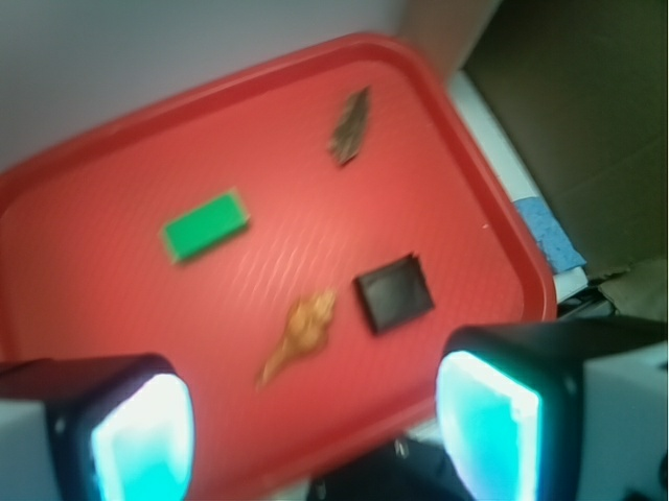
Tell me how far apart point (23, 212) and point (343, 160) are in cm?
26.8

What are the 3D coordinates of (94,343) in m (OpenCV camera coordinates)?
(-0.165, 0.066, 0.246)

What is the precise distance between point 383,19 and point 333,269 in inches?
9.00

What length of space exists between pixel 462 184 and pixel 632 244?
130 millimetres

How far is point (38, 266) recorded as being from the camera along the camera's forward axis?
0.257 metres

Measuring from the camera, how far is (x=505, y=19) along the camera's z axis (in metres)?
0.252

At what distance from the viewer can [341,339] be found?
0.833 feet

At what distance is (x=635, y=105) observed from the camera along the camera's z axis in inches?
7.45

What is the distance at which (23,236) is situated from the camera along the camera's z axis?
26.2 centimetres

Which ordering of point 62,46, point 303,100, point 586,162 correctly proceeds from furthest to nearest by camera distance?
point 303,100
point 586,162
point 62,46

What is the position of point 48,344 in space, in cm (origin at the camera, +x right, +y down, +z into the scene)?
(-20.3, 6.7, 24.5)

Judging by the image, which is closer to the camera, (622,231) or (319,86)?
(622,231)

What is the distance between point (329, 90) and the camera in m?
0.300

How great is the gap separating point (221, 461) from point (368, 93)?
313 mm

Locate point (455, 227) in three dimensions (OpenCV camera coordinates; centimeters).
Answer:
(11.1, -2.3, 27.6)

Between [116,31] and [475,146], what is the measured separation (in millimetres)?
276

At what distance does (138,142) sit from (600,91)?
0.346 meters

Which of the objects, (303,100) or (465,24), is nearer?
(465,24)

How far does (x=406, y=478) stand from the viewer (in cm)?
21.5

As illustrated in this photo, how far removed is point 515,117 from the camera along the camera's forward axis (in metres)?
0.286

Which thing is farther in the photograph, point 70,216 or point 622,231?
point 70,216

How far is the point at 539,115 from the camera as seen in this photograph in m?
0.262

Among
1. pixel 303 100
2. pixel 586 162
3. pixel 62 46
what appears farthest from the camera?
pixel 303 100
